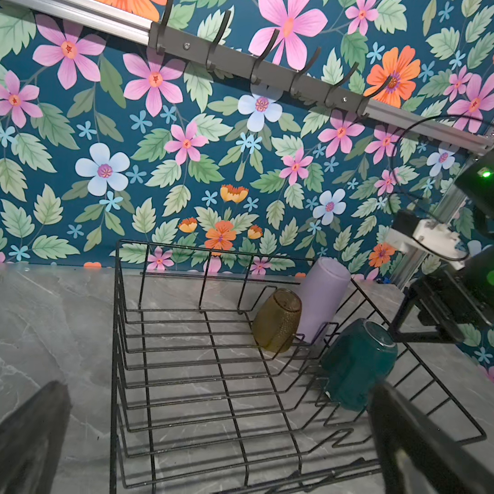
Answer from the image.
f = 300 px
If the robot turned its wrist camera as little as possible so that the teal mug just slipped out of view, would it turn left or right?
left

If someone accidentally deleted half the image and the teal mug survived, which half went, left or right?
left

